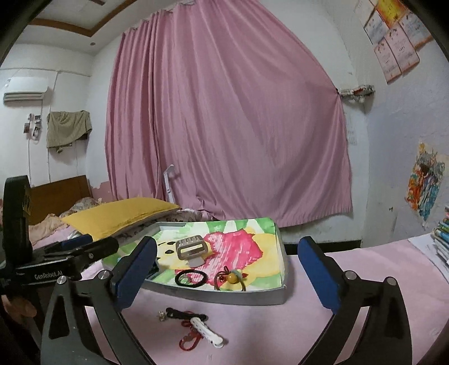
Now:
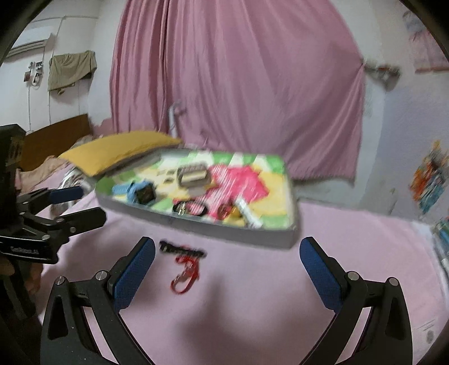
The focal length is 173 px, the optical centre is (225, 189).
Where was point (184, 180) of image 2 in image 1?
[183, 252]
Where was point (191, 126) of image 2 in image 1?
[187, 189]
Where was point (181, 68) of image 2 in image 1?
[171, 130]
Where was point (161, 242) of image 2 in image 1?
[168, 309]
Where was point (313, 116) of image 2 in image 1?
[302, 160]
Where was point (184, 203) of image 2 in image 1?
[185, 273]
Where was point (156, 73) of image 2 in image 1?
[148, 137]
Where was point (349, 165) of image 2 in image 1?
[344, 198]
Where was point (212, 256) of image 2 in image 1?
[214, 318]
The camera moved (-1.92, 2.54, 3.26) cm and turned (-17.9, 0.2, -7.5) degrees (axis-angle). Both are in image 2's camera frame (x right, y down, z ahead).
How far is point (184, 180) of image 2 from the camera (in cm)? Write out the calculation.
Match in image 1: (183, 252)
Lens distortion: too large to triangulate
Depth ~ 30.8 cm
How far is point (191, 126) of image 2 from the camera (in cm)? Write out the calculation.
Match in image 1: (187, 189)
Lens distortion: small
Corrected for the turn = (187, 189) rotated by (17.9, -0.2, 7.5) degrees = (188, 128)
Parallax in x = 188 - 191 = -3 px, too small to triangulate
Depth ~ 142.8 cm
